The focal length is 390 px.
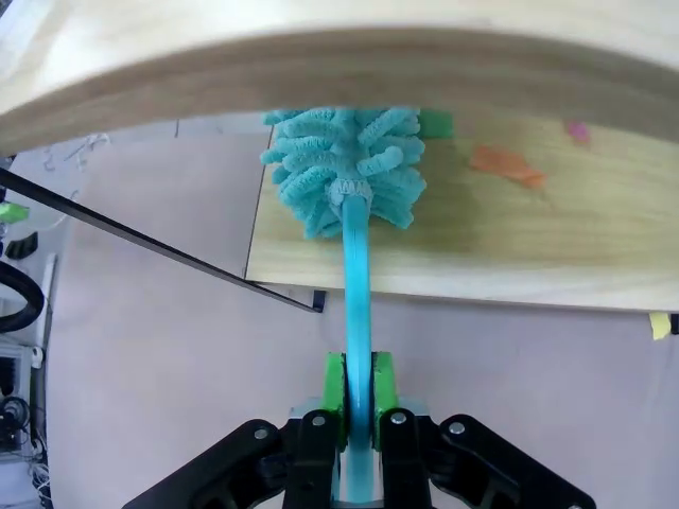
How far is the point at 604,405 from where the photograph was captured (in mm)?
272

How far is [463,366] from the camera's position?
1.063 ft

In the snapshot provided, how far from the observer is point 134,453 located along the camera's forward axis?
16.30 inches

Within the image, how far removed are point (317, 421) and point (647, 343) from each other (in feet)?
1.13

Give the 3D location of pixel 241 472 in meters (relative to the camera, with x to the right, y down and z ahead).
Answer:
(-0.022, 0.052, 0.087)

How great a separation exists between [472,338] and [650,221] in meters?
0.20

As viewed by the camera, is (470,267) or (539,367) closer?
(470,267)

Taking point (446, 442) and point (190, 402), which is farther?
point (190, 402)

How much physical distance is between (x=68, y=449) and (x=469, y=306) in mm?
593

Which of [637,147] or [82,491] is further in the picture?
[82,491]

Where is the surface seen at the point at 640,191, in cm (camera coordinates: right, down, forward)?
(17.4, -4.1, 16.3)

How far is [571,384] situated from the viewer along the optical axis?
11.32 inches

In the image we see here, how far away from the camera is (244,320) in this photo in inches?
15.79

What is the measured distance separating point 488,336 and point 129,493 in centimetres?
47.8

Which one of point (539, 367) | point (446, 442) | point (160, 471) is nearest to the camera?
point (446, 442)

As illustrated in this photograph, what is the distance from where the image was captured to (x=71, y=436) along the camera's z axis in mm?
454

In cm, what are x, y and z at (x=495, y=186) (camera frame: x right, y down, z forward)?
(9.0, -4.3, 19.2)

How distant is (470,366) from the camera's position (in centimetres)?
32.2

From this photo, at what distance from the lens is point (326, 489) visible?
3.06 inches

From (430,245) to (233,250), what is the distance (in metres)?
0.28

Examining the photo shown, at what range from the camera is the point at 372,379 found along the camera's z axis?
129mm

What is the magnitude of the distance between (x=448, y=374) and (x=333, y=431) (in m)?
0.26

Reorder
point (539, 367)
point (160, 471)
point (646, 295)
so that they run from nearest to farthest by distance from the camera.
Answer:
point (646, 295), point (539, 367), point (160, 471)
